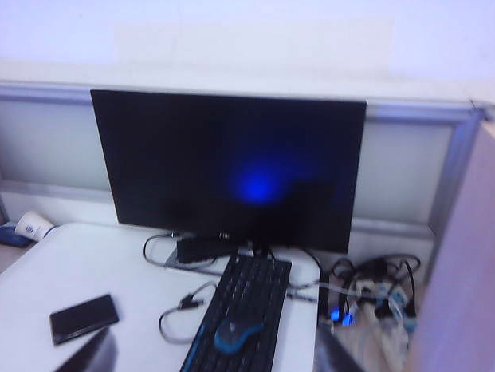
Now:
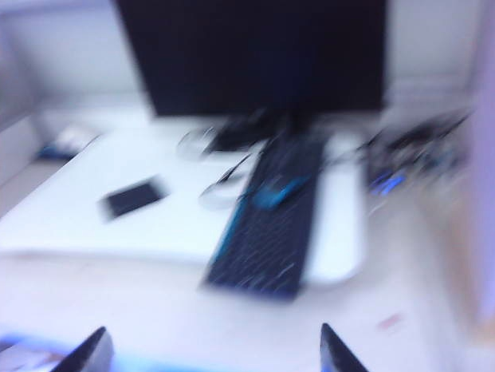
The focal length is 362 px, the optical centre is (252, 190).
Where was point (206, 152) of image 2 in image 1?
[168, 263]
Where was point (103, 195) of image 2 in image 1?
[54, 309]
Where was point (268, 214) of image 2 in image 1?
[224, 363]
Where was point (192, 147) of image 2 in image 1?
[154, 254]
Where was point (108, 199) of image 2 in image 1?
[58, 316]
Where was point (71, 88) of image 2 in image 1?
[36, 176]
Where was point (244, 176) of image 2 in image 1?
[204, 302]
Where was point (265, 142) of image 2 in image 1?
[228, 259]
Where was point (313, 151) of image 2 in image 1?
[275, 282]
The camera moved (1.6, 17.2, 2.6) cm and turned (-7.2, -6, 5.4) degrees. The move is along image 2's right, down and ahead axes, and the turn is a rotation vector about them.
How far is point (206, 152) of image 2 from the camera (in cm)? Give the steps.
Match in image 1: (168, 263)
Lens distortion: small
Without the rotation = (168, 263) rotated by (7.2, 6, -5.4) degrees = (213, 221)
Parallax in y = 221 − 152 = 69 px
Pixels from centre = 221 − 190 = 31 px
Depth = (focal length × move down − pixels from centre × move ahead) / parallax = (362 × 17.2 − 31 × 2.6) / 69 = (6226.4 − 80.6) / 69 = 6145.8 / 69 = 89.1 cm
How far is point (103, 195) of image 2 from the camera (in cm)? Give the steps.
Match in image 1: (54, 309)
Lens distortion: small
Without the rotation = (54, 309) rotated by (7.2, 6, -5.4) degrees = (115, 271)
Parallax in y = 271 − 195 = 76 px
Pixels from centre = 271 − 190 = 81 px
Depth = (focal length × move down − pixels from centre × move ahead) / parallax = (362 × 17.2 − 81 × 2.6) / 76 = (6226.4 − 210.6) / 76 = 6015.8 / 76 = 79.2 cm
